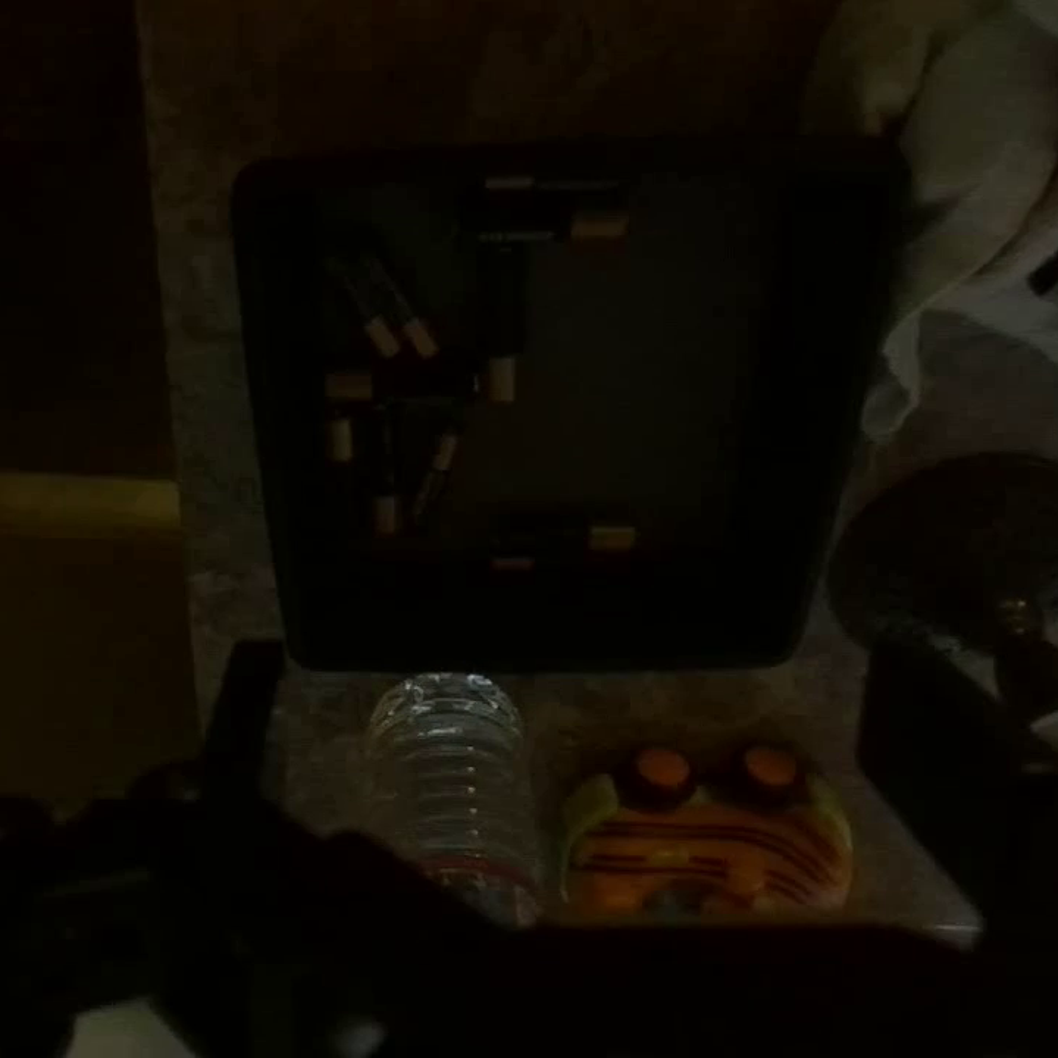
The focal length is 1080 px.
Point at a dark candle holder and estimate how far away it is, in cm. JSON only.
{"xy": [973, 545], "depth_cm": 37.6}
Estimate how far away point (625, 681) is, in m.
0.431
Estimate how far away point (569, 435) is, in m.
0.361
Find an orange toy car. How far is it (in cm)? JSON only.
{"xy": [711, 851], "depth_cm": 42.3}
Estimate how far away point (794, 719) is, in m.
0.439
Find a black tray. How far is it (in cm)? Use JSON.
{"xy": [554, 631], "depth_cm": 36.6}
